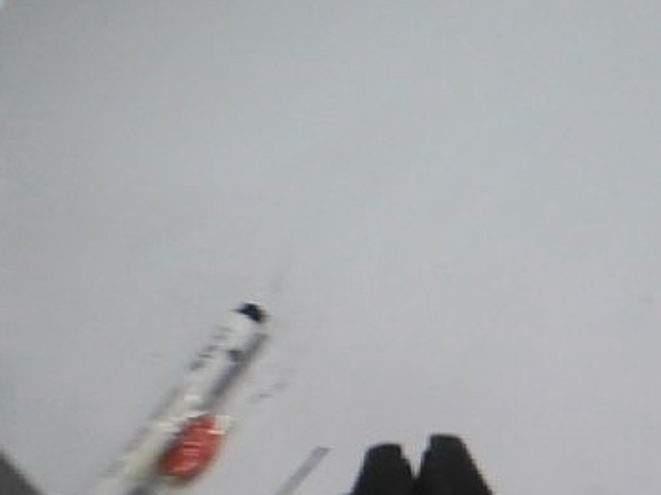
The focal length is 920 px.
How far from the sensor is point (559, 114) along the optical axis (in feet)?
1.387

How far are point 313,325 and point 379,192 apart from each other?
2.99 inches

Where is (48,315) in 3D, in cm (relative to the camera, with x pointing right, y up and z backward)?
(-16.2, -4.0, -55.7)

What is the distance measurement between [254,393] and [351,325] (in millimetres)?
55

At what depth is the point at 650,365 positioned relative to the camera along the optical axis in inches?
12.98

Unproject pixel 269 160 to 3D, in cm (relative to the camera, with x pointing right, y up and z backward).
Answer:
(-3.4, 4.9, -52.6)

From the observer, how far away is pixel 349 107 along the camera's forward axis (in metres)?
0.514

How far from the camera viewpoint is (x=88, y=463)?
1.523 feet

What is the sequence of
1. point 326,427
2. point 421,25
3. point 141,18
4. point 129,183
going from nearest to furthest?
1. point 326,427
2. point 421,25
3. point 129,183
4. point 141,18

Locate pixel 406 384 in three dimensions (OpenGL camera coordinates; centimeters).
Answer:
(3.2, -5.7, -38.6)

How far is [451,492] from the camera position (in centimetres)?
9.6

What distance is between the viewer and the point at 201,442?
1.412 ft

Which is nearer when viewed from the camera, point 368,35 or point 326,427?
point 326,427

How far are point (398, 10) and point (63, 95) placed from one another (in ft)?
0.946

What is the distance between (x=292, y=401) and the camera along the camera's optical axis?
0.416m

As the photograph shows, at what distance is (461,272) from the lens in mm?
404

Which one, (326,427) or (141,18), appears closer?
(326,427)

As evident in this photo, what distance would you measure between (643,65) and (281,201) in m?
0.199

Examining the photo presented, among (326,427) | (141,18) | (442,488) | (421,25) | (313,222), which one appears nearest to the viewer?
(442,488)

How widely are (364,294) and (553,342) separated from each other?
10.2 cm

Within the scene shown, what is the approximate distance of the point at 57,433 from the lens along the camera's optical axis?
49.1 cm

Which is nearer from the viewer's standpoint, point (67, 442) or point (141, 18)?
point (67, 442)
